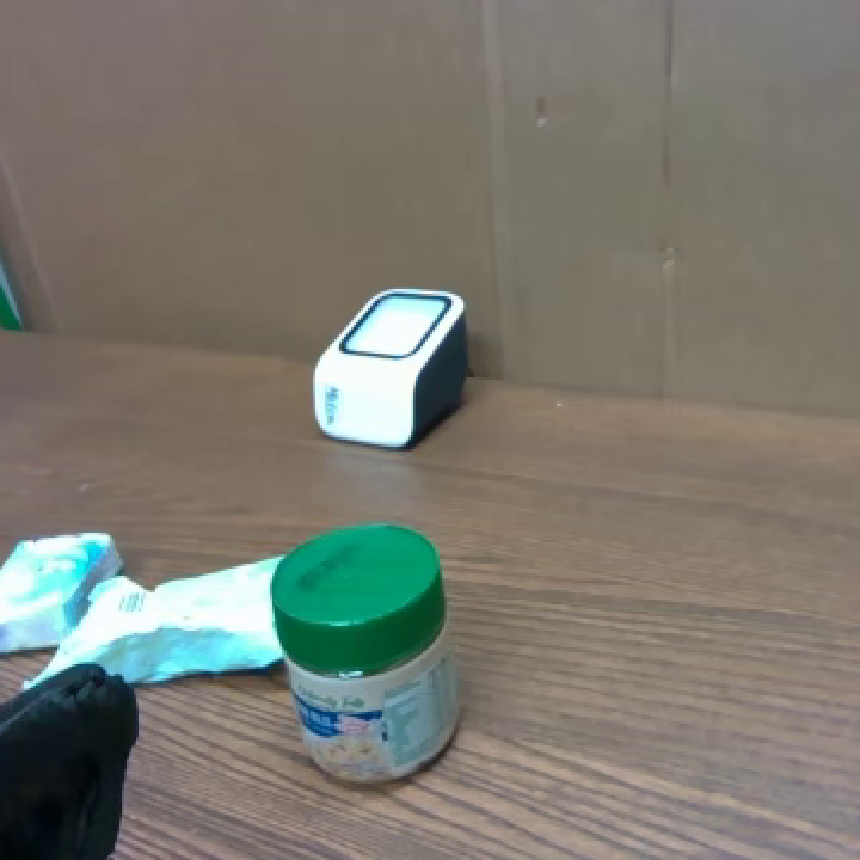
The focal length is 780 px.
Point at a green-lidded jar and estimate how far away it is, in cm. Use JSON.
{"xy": [357, 586], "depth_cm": 29.3}
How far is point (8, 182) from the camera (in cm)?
90.3
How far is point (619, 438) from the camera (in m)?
0.583
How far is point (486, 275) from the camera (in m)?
0.674
